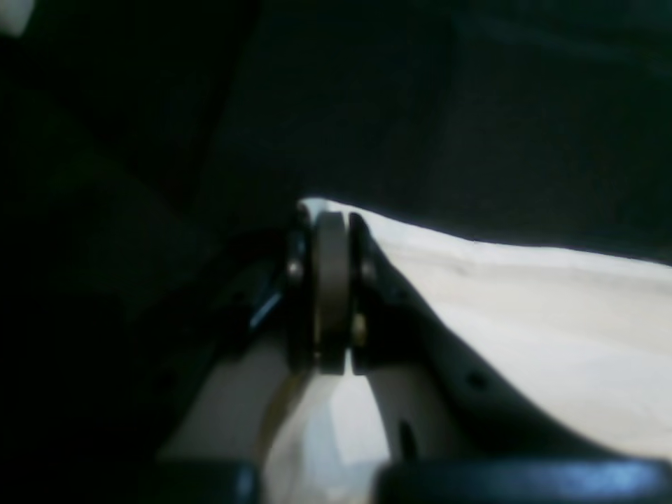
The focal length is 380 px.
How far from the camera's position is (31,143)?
155 mm

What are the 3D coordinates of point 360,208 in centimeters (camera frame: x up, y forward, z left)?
(1.9, 17.1, -1.1)

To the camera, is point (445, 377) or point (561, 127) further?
point (561, 127)

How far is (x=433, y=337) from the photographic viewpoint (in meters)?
0.07

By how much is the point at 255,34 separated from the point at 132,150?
78 millimetres

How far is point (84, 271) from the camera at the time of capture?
15.1 cm

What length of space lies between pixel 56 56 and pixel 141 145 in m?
0.06

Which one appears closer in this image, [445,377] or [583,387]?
[445,377]

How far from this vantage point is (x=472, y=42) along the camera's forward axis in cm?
19.2

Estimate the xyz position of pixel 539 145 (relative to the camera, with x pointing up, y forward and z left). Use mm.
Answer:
(52, 189, -99)

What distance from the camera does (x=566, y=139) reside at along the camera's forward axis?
0.629 ft

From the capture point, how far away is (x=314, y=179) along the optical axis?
17.0 centimetres

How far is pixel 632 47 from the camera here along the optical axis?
8.12 inches

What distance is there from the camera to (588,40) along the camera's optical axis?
203mm

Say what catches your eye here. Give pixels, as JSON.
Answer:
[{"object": "T-shirt", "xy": [569, 316]}]

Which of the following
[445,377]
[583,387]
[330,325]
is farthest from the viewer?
[583,387]

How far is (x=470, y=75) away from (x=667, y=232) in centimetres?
12.5
